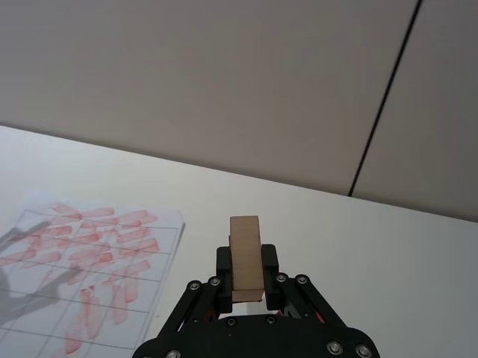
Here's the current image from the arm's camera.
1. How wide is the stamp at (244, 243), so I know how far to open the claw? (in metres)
0.017 metres.
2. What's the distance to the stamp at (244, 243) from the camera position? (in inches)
6.6 inches.
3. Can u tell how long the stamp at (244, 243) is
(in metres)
0.048 metres.
